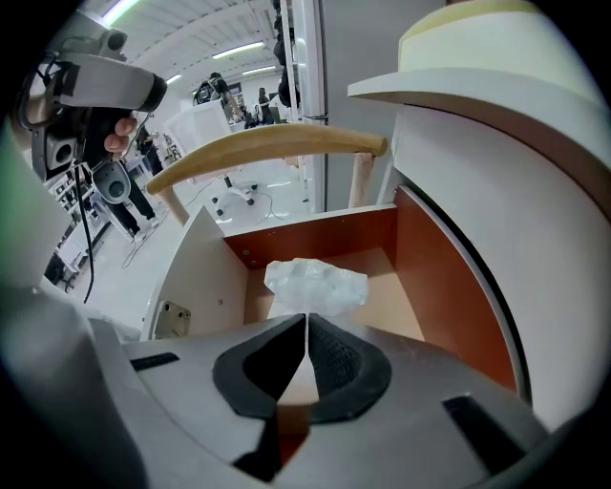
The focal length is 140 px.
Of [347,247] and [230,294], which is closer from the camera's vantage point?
[230,294]

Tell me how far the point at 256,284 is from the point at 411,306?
0.893 ft

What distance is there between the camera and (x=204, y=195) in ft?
4.97

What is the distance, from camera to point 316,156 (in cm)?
51.9

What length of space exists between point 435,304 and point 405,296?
0.227ft

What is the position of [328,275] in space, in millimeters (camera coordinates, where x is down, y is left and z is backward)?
(29, -20, -128)

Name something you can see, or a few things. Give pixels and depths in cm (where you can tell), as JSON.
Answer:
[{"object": "open drawer", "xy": [441, 287]}, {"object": "wooden chair", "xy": [268, 148], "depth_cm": 20.5}, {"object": "white desk", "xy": [496, 192]}, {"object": "wad", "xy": [315, 286], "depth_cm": 12.6}]

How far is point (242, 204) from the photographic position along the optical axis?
1.32 meters

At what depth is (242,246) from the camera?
0.737 feet

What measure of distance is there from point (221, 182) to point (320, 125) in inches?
76.44

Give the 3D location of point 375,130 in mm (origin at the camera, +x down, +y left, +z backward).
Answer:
(-438, -265, -444)

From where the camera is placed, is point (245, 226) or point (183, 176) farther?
point (245, 226)

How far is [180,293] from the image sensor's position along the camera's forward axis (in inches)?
4.28

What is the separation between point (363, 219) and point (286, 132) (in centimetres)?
17.7

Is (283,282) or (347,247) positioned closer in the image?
(283,282)

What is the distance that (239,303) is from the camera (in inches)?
8.50

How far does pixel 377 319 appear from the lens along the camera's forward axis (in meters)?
0.19

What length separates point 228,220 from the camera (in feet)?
3.92
